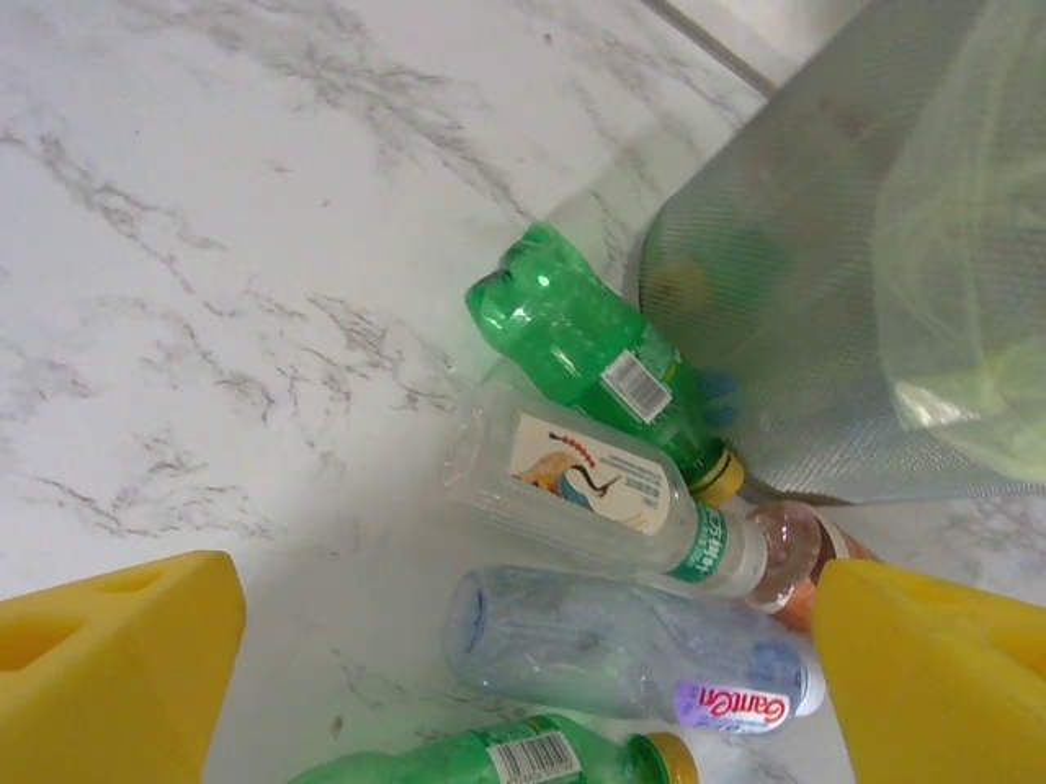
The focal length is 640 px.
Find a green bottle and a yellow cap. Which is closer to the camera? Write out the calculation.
Green bottle: pixel (546, 311), depth: about 27.7 cm
Yellow cap: pixel (724, 481), depth: about 31.4 cm
Comparison: 27.7 < 31.4
Closer: green bottle
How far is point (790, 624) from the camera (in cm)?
30.8
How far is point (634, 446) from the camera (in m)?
0.276
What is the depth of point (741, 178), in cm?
29.5
